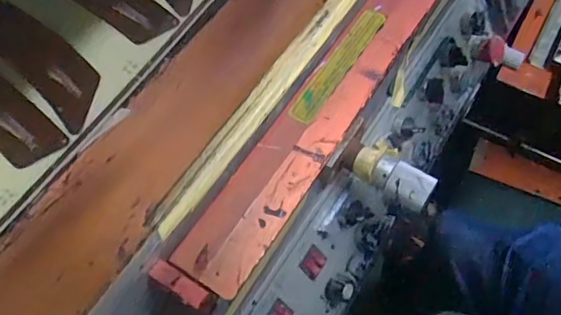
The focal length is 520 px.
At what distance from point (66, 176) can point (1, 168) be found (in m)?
0.046

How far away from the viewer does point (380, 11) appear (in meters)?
0.438

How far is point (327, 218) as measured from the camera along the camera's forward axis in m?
0.513

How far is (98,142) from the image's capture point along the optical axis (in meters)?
0.381

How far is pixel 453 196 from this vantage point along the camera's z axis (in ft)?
3.407

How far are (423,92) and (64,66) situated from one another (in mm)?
378

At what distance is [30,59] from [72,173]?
108 millimetres

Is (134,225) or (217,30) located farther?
(217,30)

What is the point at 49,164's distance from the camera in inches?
14.69

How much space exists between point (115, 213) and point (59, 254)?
0.134ft

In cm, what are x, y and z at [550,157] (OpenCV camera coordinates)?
(51.4, 0.0, 96.0)

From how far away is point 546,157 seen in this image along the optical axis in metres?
0.962

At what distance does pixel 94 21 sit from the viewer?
42.2cm

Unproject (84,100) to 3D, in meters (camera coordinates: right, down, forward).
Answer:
(-0.144, -0.043, 0.394)

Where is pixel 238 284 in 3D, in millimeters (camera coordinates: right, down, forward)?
(-26, 82, 349)

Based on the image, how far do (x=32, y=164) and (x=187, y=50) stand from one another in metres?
0.136

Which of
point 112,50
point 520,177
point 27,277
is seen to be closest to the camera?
point 27,277

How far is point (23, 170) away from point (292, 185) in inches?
7.31

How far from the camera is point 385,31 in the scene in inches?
16.86

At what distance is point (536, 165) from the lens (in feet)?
3.205

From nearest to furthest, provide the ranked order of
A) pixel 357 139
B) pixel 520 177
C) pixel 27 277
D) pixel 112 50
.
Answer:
pixel 27 277 < pixel 112 50 < pixel 357 139 < pixel 520 177

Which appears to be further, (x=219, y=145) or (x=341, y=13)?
(x=341, y=13)

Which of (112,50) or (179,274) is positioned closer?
(179,274)
